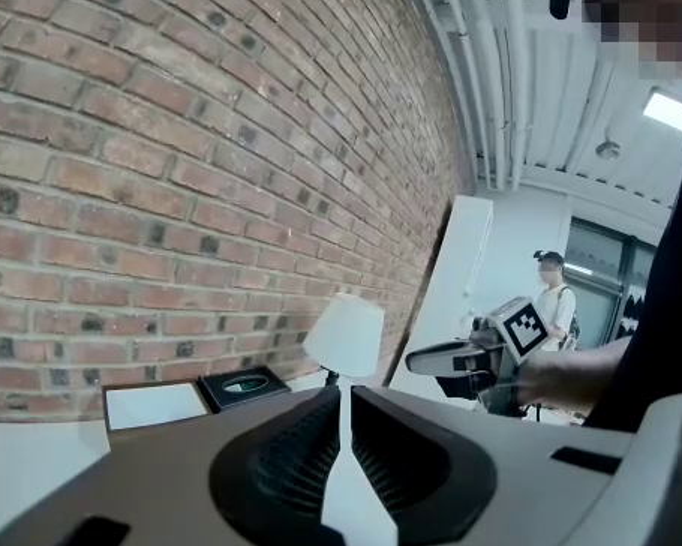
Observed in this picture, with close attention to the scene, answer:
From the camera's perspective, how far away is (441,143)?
121.8cm

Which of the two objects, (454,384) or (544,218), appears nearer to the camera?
(454,384)

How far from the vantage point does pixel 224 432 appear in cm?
6.3

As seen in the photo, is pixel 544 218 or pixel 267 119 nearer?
pixel 267 119

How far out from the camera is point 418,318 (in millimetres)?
1555

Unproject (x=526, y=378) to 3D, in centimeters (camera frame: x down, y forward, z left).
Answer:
(13.9, 23.2, -24.3)

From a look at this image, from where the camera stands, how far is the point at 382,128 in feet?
2.427

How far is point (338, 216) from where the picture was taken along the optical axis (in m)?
0.703

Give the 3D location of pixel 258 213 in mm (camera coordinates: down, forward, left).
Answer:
(-135, 489, 188)

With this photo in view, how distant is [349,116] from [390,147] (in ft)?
0.880

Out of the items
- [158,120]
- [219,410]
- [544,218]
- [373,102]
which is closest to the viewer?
[158,120]

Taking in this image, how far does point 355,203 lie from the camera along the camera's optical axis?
752 millimetres

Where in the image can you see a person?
[553,291]

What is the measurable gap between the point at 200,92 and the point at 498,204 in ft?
9.349

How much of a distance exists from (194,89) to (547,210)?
121.37 inches

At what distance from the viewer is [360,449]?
0.315 feet

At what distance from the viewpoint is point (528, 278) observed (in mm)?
1982

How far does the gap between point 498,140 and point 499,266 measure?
128.3cm
